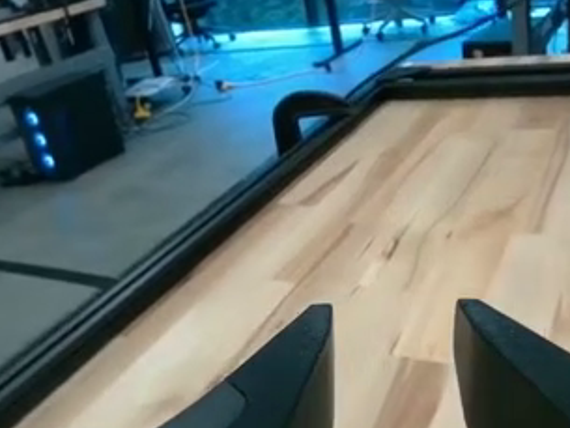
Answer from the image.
depth from camera for the spot at (107, 283)
Options: 28.7 ft | 7.2 ft | 11.4 ft | 18.1 ft
7.2 ft
How far away from the viewer does the spot at (462, 77) sit?
Options: 9.0 ft | 2.6 ft | 4.8 ft
2.6 ft
Estimate the distance that separates the spot at (324, 316) and the spot at (281, 66).
Options: 14.8 ft | 25.4 ft
14.8 ft
The spot at (445, 21) to the spot at (462, 77), how far?
Options: 19.2 ft | 28.6 ft | 12.9 ft
12.9 ft
Would you say the spot at (445, 21) is behind the spot at (324, 316), depth-wise, from the camera's view?
Options: No | Yes
Yes
